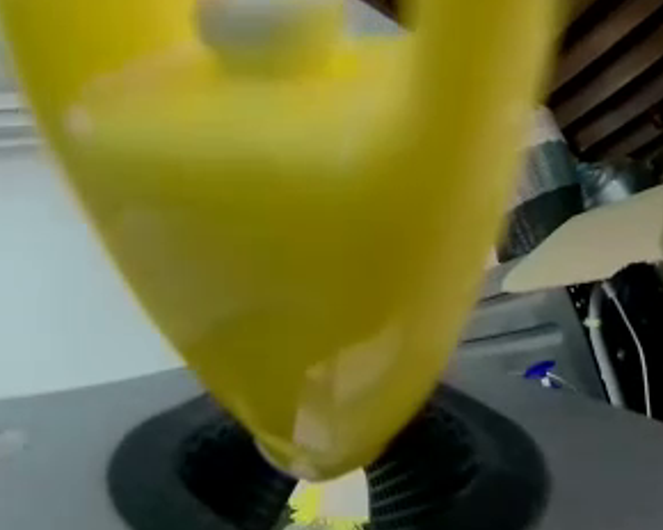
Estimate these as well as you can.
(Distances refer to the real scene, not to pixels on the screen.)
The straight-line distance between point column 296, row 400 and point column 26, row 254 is 223.6 cm.
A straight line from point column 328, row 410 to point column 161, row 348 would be 206.4 cm long.
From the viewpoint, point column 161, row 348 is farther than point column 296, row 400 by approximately 178.9 cm.
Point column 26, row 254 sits 157.3 cm from the camera.
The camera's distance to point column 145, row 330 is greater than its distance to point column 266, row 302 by 178.9 cm.
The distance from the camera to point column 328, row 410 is 6.2 cm.
